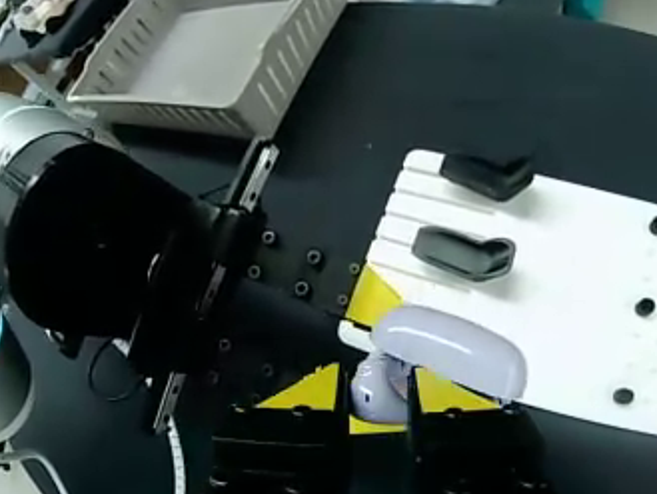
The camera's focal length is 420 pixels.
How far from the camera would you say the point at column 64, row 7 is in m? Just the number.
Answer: 0.878
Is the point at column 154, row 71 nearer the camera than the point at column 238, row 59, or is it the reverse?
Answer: point at column 238, row 59
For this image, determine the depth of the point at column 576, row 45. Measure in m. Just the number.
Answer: 0.309
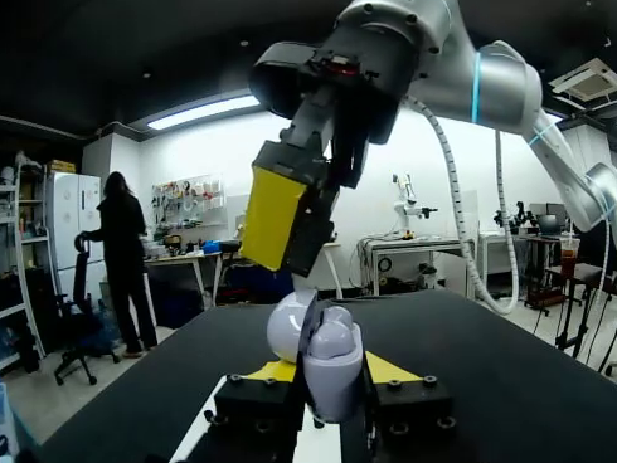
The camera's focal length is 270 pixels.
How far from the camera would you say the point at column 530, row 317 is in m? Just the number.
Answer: 1.732
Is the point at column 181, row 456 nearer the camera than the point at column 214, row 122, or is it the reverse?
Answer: point at column 181, row 456
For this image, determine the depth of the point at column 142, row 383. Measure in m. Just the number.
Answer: 0.298
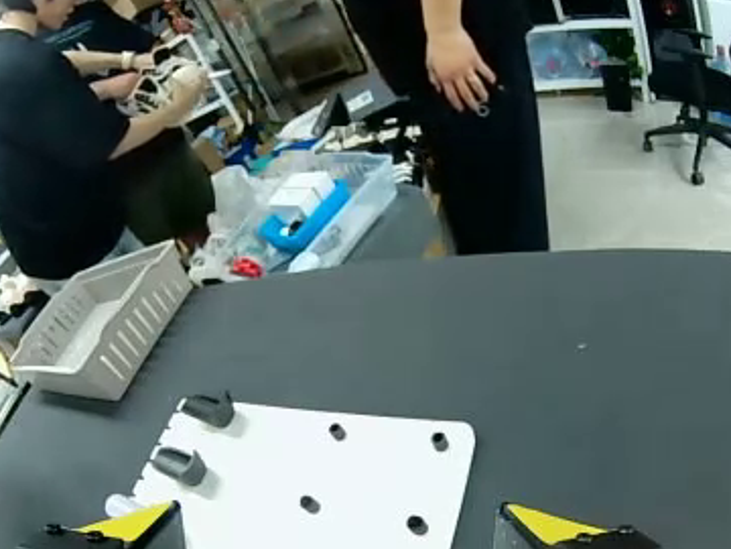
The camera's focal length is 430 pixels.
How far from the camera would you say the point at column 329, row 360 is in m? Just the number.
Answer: 0.386
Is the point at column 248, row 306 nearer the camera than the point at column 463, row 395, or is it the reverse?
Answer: point at column 463, row 395
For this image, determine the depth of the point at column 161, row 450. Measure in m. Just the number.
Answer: 0.321
